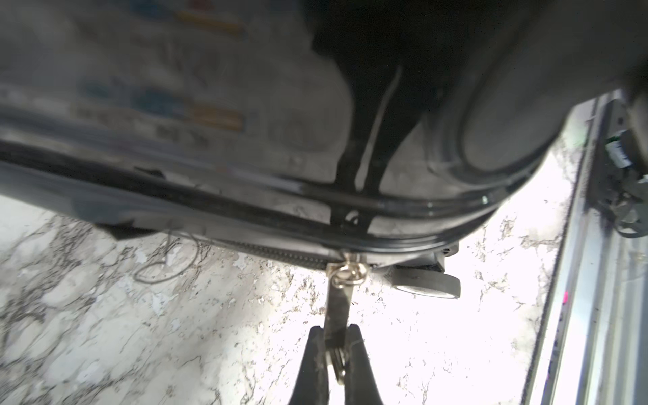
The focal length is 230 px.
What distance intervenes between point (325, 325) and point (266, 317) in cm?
12.1

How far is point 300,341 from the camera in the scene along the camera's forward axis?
189 mm

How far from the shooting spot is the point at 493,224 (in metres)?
0.254

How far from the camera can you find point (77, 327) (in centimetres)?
17.1

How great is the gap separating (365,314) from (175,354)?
155 millimetres

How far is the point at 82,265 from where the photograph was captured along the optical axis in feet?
0.602

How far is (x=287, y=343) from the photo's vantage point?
18.8 cm

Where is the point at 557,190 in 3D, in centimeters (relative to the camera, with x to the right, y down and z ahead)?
(29.2, -1.8, 28.5)

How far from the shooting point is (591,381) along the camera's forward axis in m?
0.216

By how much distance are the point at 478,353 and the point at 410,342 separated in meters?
0.066

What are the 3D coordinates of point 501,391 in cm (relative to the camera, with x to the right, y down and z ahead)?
(15.6, 15.5, 20.1)

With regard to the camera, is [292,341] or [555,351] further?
[555,351]

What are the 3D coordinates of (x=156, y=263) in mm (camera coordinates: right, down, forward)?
(-144, 46, 192)

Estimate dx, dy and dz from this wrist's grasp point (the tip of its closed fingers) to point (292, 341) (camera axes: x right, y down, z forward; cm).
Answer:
(-2.8, 5.5, 9.3)

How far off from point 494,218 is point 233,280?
0.282 m

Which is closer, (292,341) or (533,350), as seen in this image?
(292,341)

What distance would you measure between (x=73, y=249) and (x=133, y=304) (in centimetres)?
6.8

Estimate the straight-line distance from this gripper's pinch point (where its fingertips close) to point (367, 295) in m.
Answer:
0.124

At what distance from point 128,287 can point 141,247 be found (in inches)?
1.19

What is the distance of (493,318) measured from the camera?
0.221 m

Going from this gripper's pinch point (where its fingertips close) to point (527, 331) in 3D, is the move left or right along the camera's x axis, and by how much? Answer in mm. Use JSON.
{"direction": "right", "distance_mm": 197}

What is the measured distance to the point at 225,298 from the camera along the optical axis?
0.191 metres

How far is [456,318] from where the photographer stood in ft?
0.707

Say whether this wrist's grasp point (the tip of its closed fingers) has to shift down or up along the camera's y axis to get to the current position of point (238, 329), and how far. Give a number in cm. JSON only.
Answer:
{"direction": "down", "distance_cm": 4.4}
